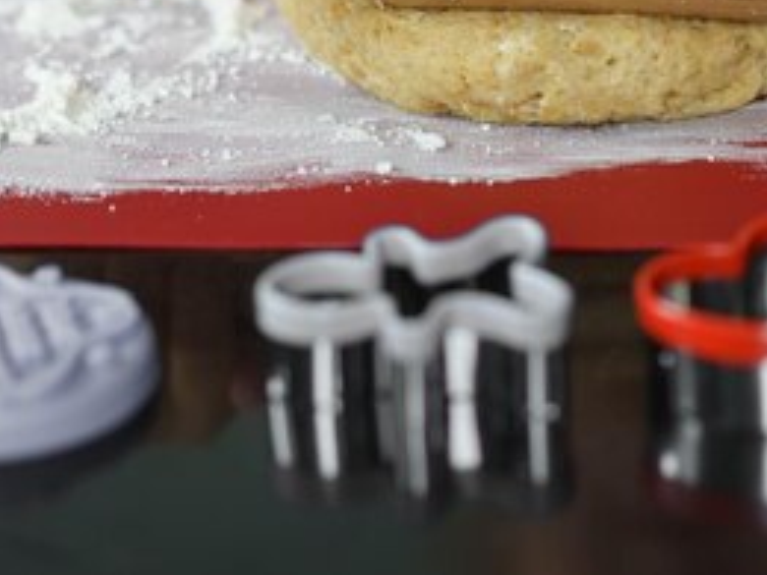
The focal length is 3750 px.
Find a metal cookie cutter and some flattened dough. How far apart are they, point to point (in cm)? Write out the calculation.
Metal cookie cutter: at (420, 361), depth ≈ 77.7 cm
Flattened dough: at (573, 42), depth ≈ 94.4 cm
Offset in the image plane ≈ 6.9 cm
Depth offset = 94.4 − 77.7 = 16.7 cm
Total distance = √(offset in the image plane² + depth offset²) = √(6.9² + 16.7²) = 18.1 cm
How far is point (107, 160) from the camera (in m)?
0.926
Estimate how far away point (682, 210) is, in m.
0.898
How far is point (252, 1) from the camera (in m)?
1.043
